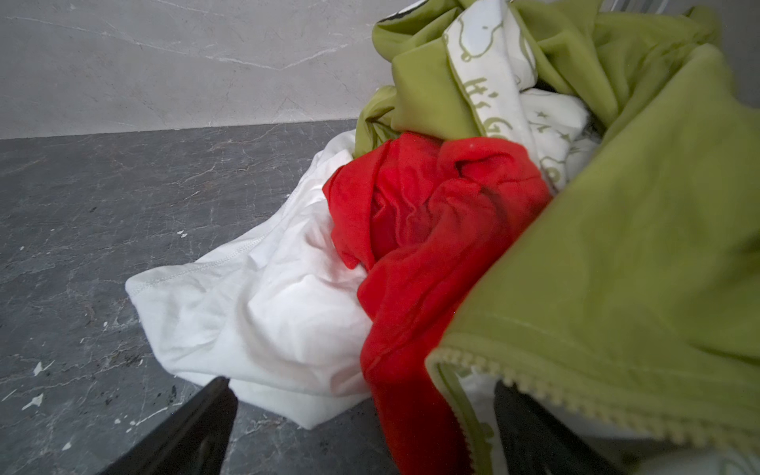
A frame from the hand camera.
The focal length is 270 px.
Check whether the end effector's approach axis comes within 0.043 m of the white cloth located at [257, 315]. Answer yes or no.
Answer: No.
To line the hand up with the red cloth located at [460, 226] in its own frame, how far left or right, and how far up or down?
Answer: The in-plane displacement from the gripper axis to the red cloth located at [460, 226] amounts to 0.042 m to the right and 0.041 m up.
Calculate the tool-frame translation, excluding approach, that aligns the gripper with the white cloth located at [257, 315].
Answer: Shift 0.065 m to the left and 0.029 m down.
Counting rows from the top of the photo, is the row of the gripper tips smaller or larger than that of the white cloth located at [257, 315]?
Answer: The row number is larger for the gripper tips.
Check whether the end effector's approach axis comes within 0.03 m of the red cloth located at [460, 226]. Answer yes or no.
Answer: No.
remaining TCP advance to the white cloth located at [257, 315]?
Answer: It's 0.068 m.
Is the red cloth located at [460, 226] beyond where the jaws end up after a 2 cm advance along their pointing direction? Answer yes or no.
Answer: Yes.
